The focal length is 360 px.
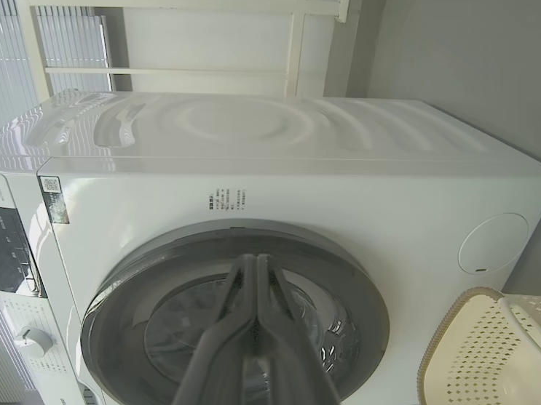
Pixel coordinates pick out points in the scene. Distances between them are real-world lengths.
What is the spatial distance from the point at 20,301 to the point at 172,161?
321mm

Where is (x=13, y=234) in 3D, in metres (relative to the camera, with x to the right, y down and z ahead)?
(-0.334, 0.042, 0.436)

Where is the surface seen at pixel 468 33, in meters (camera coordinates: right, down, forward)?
(0.363, -0.312, 0.675)

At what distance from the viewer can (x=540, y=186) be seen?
0.479 metres

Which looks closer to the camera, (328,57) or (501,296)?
(501,296)

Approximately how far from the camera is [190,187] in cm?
42.1

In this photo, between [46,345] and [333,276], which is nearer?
[333,276]

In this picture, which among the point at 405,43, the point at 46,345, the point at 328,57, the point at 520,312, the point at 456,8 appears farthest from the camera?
the point at 328,57

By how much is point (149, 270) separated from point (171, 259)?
33 mm

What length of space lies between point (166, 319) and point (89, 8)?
92.4cm

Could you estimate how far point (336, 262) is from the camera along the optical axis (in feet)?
1.480

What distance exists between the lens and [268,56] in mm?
1112

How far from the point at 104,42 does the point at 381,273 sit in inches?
39.19

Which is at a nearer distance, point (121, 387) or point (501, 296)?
point (501, 296)

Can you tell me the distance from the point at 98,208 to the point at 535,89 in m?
0.624

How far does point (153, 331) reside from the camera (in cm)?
53.0

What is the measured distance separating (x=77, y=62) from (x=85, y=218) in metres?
0.822

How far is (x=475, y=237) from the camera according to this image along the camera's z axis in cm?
50.8

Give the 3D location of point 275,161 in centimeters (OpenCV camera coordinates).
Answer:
(0.5, -5.2, 46.0)

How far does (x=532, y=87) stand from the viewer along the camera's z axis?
0.535m

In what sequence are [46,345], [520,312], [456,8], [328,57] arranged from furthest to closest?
1. [328,57]
2. [456,8]
3. [46,345]
4. [520,312]

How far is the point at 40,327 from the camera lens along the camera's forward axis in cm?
52.0

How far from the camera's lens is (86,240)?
443 millimetres
